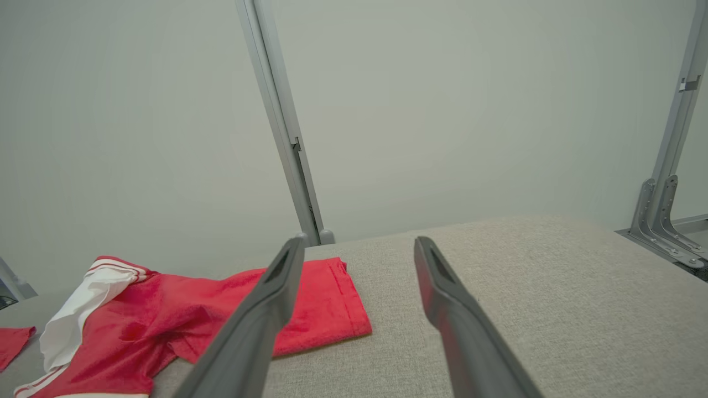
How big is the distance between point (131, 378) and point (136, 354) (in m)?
0.02

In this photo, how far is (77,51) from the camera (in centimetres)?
57.6

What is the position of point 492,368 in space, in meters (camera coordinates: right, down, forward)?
(0.030, 0.032, 0.059)

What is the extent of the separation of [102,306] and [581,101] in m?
0.97

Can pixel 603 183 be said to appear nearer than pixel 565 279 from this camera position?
No

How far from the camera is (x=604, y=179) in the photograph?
0.72 metres

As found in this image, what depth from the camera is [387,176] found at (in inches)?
28.05

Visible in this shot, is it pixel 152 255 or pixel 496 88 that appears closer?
pixel 496 88

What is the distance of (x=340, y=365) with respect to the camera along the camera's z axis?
229 mm

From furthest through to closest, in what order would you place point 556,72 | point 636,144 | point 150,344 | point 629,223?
point 629,223, point 636,144, point 556,72, point 150,344

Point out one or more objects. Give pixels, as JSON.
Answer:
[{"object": "garment", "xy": [221, 314]}]

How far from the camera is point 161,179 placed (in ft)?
2.31

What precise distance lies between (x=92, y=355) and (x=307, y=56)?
0.62 metres

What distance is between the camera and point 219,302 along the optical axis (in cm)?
26.3

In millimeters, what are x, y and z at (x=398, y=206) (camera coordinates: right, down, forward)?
(120, -41, 749)

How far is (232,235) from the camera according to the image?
77.5 centimetres

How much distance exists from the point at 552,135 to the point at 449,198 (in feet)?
0.96

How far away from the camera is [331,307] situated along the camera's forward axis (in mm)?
267
